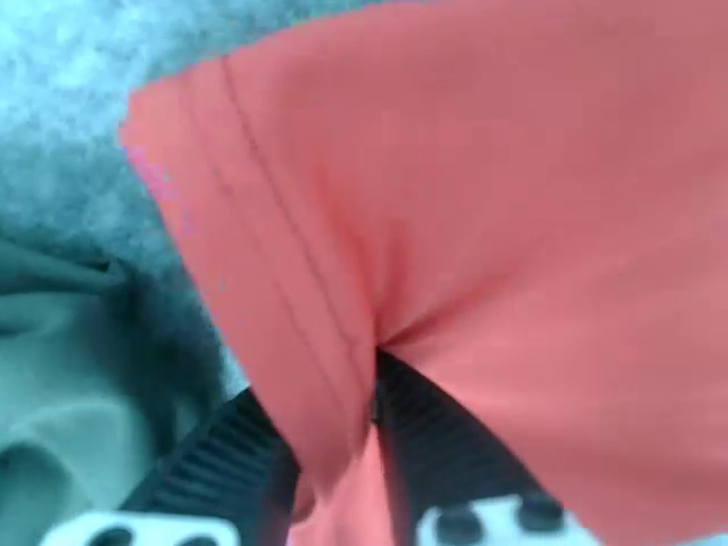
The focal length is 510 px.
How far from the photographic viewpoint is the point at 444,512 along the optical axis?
0.250ft

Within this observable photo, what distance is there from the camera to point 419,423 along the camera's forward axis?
0.328 feet

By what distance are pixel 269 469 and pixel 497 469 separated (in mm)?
39

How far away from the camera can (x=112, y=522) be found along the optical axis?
0.236 ft

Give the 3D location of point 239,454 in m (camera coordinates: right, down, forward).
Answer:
(-0.022, 0.032, 0.093)

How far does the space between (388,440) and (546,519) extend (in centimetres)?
3.1

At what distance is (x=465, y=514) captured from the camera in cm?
7.5

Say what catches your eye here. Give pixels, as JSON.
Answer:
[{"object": "red shirt", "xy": [455, 228]}]

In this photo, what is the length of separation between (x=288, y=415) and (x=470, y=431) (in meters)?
0.039

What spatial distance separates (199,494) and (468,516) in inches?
1.67

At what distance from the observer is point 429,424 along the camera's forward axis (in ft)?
0.327

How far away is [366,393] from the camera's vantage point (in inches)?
4.81

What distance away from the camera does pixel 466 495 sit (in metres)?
0.082

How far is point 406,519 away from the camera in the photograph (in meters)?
0.080

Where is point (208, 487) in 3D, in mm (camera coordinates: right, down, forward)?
(-25, 35, 85)
